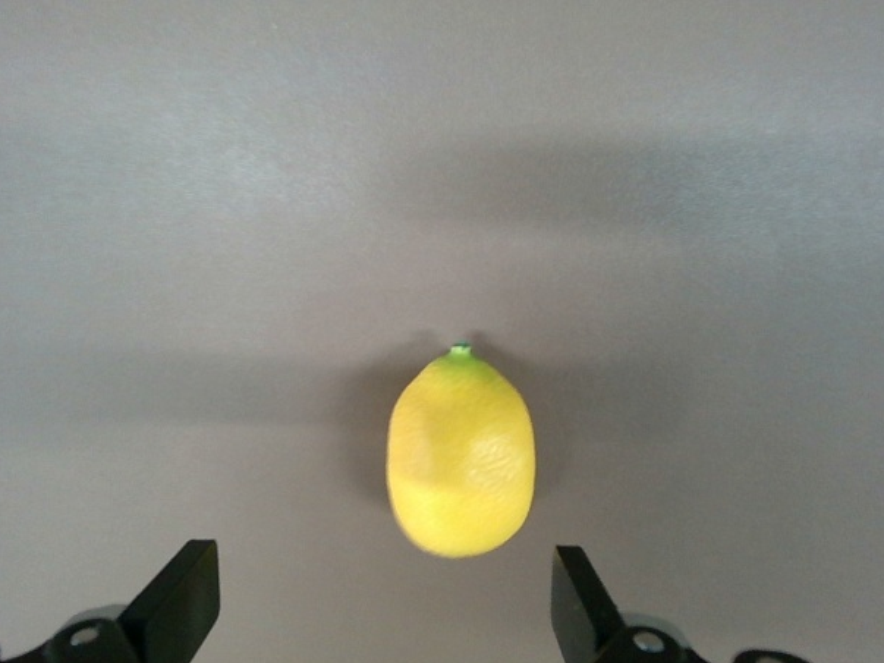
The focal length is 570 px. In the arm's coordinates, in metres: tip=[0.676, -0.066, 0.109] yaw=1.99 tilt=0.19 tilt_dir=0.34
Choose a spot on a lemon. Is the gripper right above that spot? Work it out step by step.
Lemon: at (462, 440)
Where the gripper would land: (398, 470)
Error right in the image ≈ 0.025 m
Error up in the image ≈ 0.014 m
Image right, in the arm's axes = (cos(yaw), sin(yaw)) = (cos(1.99), sin(1.99)) = (-0.407, 0.913)
Image up, in the arm's axes = (-sin(yaw), cos(yaw)) = (-0.913, -0.407)
Move = error right × image right + error up × image up = 0.025 × (-0.407, 0.913) + 0.014 × (-0.913, -0.407) = (-0.023, 0.017) m
Target = tip + move = (0.676, -0.066) + (-0.023, 0.017) = (0.653, -0.049) m
Distance to move = √((-0.023)² + 0.017²) = 0.029 m
Lined up (within 0.02 m)? 0.029 ≥ 0.02, so no
